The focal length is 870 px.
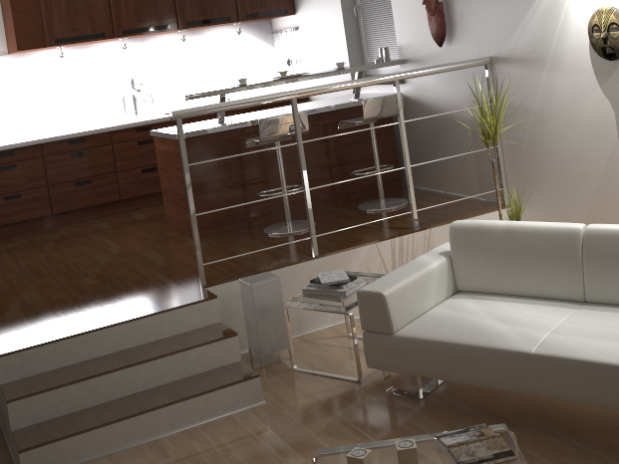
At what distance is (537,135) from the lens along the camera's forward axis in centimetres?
576

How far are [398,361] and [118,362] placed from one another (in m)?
1.45

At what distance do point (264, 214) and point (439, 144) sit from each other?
1.46m

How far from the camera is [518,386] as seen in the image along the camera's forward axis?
393 cm

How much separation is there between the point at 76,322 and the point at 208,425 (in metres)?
0.99

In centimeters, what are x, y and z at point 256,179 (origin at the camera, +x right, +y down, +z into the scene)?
(-40, -40, 671)

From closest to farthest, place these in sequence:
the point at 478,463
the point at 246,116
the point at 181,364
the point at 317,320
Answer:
1. the point at 478,463
2. the point at 181,364
3. the point at 317,320
4. the point at 246,116

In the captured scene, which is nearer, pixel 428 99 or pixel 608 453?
pixel 608 453

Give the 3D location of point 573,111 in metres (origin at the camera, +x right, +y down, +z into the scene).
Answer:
(1.63, -0.75, 5.40)

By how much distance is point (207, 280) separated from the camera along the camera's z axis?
539 cm

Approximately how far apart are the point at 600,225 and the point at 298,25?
491 cm

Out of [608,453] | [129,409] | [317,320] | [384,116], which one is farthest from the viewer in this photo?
[384,116]

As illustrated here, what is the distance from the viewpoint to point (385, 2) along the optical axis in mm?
7248

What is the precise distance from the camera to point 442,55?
647 centimetres

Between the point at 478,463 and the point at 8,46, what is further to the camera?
the point at 8,46

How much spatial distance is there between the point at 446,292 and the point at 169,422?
1524mm

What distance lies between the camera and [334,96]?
816 cm

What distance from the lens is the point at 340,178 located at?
7030mm

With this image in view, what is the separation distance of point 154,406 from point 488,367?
5.32ft

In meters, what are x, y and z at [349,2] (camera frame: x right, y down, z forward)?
(0.37, -2.05, 7.67)

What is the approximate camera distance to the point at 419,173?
717 centimetres

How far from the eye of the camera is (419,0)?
655cm

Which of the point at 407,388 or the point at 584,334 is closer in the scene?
the point at 584,334
